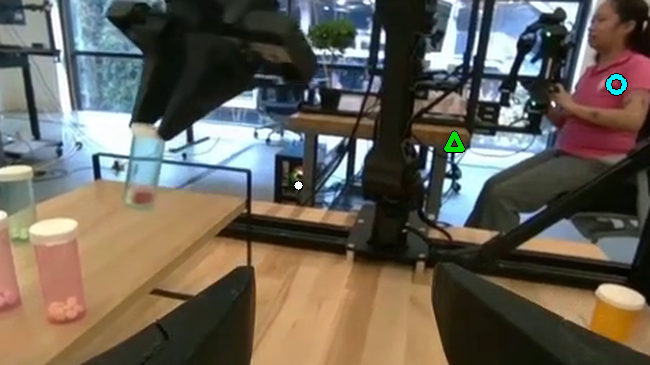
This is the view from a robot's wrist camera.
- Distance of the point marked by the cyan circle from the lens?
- 6.1 ft, roughly.
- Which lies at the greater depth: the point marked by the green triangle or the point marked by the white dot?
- the point marked by the white dot
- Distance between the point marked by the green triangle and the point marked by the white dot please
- About 3.5 ft, straight-line.
